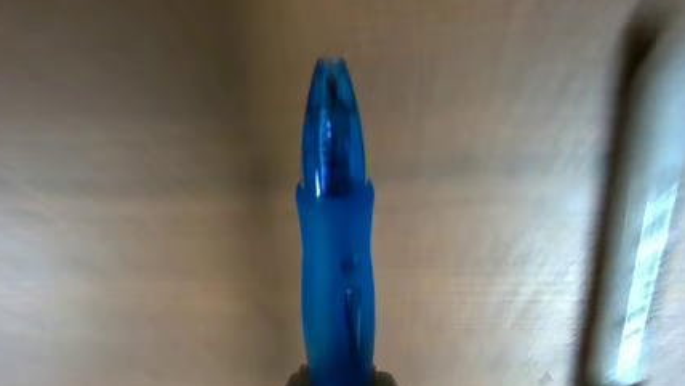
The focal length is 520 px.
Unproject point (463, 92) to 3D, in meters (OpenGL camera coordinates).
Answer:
(0.023, 0.019, -0.101)

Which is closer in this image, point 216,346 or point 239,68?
point 239,68

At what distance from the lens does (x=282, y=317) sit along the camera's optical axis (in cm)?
13.5

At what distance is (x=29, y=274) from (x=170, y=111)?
2.59 inches

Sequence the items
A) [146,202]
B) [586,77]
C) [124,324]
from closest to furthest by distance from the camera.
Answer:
[586,77], [146,202], [124,324]

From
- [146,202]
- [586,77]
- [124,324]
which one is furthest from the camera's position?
[124,324]

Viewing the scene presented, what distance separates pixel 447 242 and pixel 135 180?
0.237 feet

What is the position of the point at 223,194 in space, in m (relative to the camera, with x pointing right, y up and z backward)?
(-0.027, 0.000, -0.117)

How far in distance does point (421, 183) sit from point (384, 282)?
2.9 cm

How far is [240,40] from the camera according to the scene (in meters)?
0.099

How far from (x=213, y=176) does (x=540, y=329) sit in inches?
3.49

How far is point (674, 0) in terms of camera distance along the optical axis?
90 mm

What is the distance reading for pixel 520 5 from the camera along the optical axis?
9.2 centimetres

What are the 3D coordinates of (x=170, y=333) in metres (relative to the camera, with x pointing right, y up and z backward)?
(-0.047, -0.039, -0.141)

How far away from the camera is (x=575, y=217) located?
11.3cm

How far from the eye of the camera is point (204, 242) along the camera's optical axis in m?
0.124

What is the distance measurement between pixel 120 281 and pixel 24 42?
0.061 m

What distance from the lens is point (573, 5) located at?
0.300 ft

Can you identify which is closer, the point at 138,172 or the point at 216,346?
the point at 138,172

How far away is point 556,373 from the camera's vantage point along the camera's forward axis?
13.8 cm

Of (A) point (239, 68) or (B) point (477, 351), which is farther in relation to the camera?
(B) point (477, 351)

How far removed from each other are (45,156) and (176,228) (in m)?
0.033

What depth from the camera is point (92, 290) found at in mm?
136
